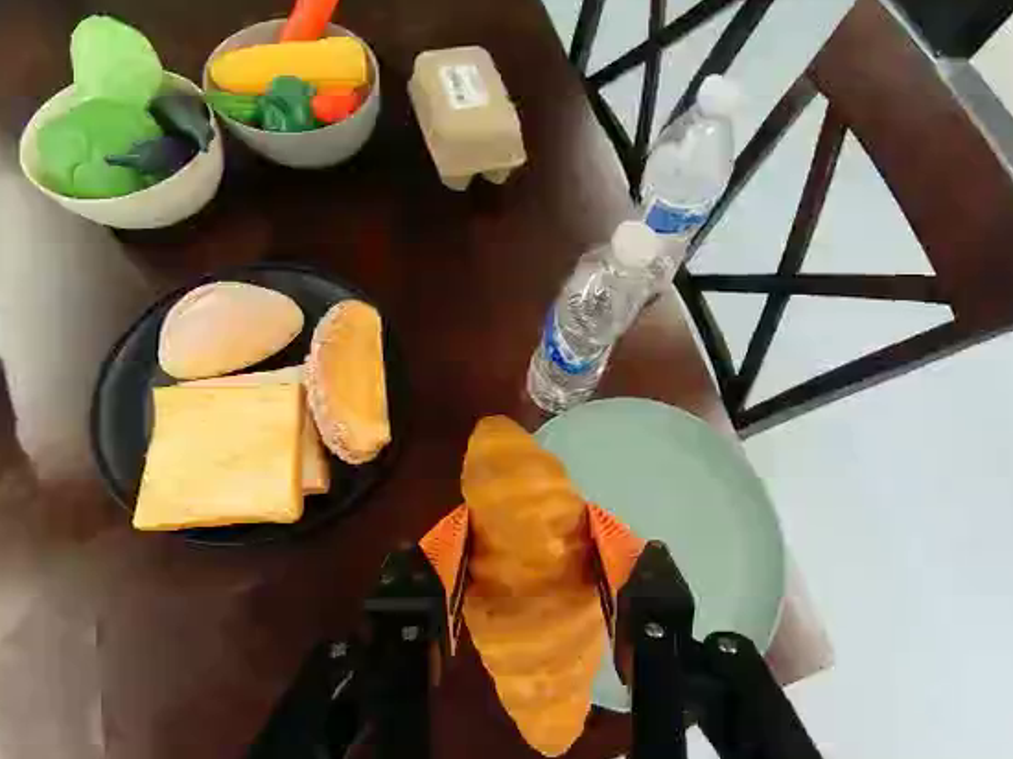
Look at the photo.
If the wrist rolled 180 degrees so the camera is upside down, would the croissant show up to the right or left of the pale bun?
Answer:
left
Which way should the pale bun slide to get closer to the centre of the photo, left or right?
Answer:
right
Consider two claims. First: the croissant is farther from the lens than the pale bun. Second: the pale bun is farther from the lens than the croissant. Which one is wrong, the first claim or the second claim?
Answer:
the first claim
